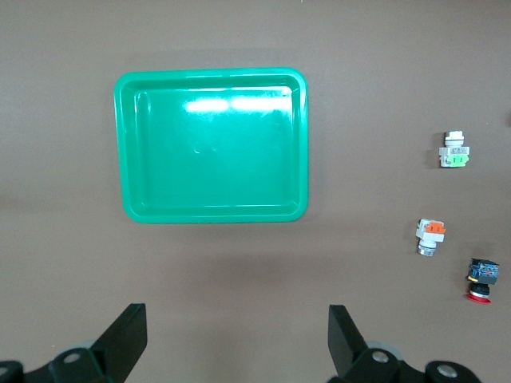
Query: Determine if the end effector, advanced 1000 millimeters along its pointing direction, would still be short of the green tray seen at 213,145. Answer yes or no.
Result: no
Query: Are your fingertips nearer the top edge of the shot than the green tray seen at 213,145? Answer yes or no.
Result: no
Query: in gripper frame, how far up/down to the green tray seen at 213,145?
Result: 117 millimeters up
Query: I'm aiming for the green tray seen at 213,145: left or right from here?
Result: left
